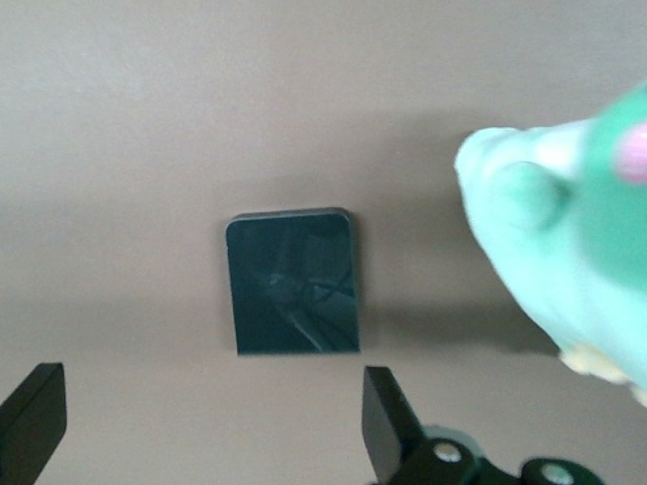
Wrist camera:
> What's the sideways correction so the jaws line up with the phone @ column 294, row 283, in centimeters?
3.6 centimeters to the right.
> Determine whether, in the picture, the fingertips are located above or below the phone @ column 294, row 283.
Below.
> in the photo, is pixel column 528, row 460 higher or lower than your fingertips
Lower.
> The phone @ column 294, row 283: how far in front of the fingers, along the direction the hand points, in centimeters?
12.7 centimeters.
